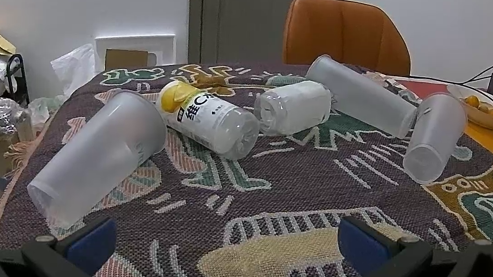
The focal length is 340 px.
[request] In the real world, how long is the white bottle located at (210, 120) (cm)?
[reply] From one end to the other, the white bottle located at (210, 120) is roughly 13.4 cm.
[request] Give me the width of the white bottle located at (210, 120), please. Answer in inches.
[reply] The estimated width of the white bottle located at (210, 120) is 2.3 in.
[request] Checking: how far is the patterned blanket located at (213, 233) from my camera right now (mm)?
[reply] The camera is separated from the patterned blanket located at (213, 233) by 296 mm.
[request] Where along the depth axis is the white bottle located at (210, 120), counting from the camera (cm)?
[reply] From where the picture was taken, the white bottle located at (210, 120) is about 38.4 cm away.
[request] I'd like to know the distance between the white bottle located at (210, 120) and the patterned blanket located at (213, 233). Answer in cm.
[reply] As the crow flies, the white bottle located at (210, 120) to the patterned blanket located at (213, 233) is 13.7 cm.
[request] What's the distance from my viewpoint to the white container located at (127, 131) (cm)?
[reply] The depth of the white container located at (127, 131) is 33.3 cm.
